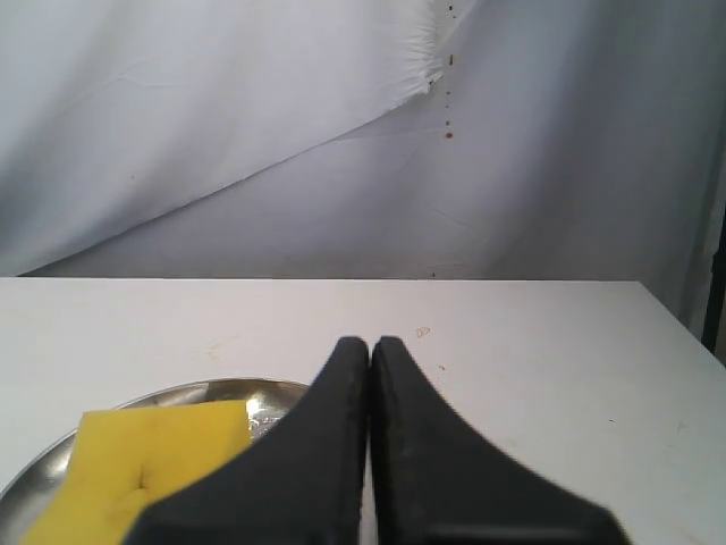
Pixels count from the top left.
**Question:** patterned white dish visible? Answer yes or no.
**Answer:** No

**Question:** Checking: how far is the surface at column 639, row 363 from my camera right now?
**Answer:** From the viewpoint of this photo, the surface at column 639, row 363 is 53.3 centimeters away.

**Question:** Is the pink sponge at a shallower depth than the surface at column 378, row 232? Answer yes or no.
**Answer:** There isn't a pink sponge in this view.

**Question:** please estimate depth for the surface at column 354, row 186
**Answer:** The surface at column 354, row 186 appears at a camera distance of 93.1 centimeters.

